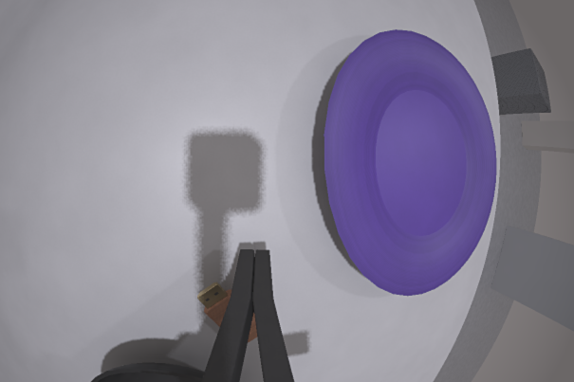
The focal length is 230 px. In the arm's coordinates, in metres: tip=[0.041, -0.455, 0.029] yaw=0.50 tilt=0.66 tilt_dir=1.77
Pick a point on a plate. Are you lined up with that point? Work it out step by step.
Plate: pixel (408, 161)
Spot straight below the gripper: (253, 253)
Gap right in the picture ≈ 0.098 m
Gap up in the picture ≈ 0.054 m
Picture right, in the arm's axes = (cos(yaw), sin(yaw)) = (cos(0.50), sin(0.50)) = (0.878, 0.479)
Picture up, in the arm's axes = (-sin(yaw), cos(yaw)) = (-0.479, 0.878)
Move = gap right × picture right + gap up × picture up = 0.098 × (0.878, 0.479) + 0.054 × (-0.479, 0.878) = (0.060, 0.094) m
Goal = tip + move = (0.041, -0.455) + (0.060, 0.094) = (0.101, -0.361) m
Length of the move = √(0.060² + 0.094²) = 0.112 m
Lined up (within 0.02 m)? 0.112 ≥ 0.02, so no
